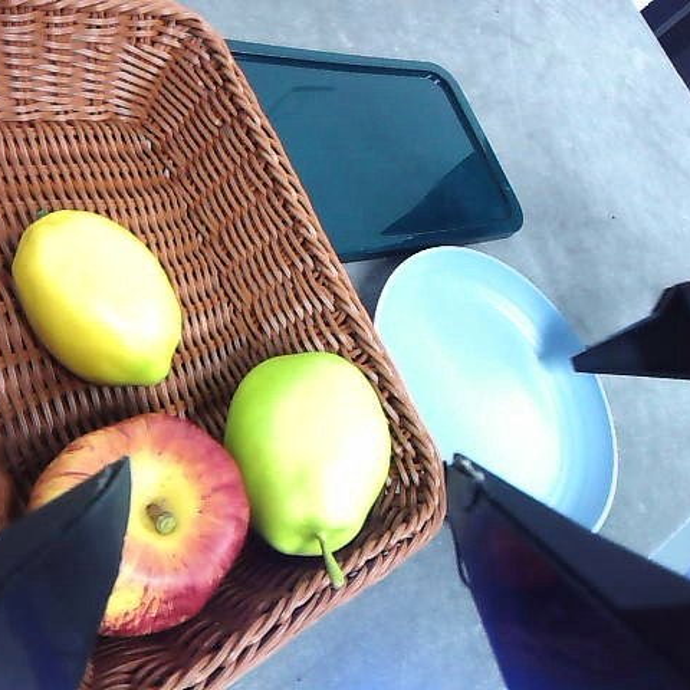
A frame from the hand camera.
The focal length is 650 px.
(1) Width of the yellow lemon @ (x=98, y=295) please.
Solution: Somewhere near 8.0 cm.
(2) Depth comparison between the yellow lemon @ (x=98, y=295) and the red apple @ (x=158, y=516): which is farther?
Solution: Probably the yellow lemon.
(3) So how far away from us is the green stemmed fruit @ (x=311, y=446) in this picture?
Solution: 24.7 cm from the camera.
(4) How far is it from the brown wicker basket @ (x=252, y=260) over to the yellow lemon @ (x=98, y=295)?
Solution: They're about 10.2 cm apart.
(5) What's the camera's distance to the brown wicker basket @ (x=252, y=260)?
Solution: Looks like 33.5 cm.
